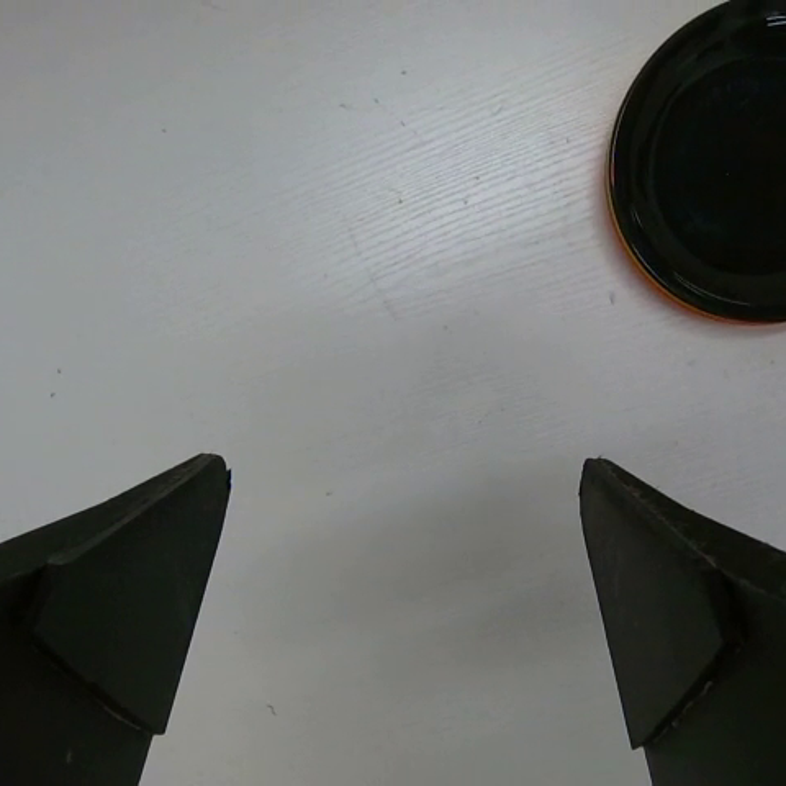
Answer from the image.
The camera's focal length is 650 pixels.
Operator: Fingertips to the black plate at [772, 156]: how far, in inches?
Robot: 10.7
